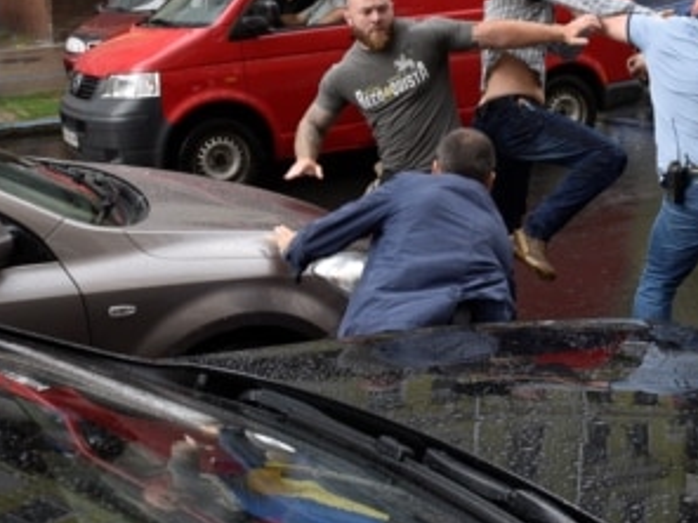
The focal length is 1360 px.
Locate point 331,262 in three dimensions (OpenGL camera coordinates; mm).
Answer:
(-61, -4, -4908)

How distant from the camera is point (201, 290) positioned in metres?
4.60

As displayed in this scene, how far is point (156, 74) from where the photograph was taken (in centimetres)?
1028

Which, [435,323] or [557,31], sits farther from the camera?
[557,31]

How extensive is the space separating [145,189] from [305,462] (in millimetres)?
3092

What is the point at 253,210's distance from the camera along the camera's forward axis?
5147mm

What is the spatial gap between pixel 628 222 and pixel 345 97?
12.8ft

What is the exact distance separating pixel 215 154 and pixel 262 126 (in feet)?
1.47

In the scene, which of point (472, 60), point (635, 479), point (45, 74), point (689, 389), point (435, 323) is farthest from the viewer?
point (45, 74)

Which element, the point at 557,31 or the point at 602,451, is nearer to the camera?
the point at 602,451

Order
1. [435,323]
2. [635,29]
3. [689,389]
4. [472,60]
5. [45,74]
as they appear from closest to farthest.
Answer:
[689,389] < [435,323] < [635,29] < [472,60] < [45,74]

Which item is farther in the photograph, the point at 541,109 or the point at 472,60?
the point at 472,60

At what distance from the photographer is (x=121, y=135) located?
1028 centimetres

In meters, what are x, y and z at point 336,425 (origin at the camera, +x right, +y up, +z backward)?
(-0.02, -0.31, -2.61)

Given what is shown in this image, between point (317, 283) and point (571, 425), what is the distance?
2.22 metres

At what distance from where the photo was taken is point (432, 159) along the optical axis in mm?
5954

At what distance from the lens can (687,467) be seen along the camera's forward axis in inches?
96.2

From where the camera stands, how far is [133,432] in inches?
86.7

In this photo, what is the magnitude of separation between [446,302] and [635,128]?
9.85m

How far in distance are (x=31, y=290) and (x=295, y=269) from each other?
84 cm

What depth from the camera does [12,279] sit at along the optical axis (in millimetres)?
4361

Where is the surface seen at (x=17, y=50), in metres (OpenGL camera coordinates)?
(-5.39, 3.46, -22.84)

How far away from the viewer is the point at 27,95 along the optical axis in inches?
662
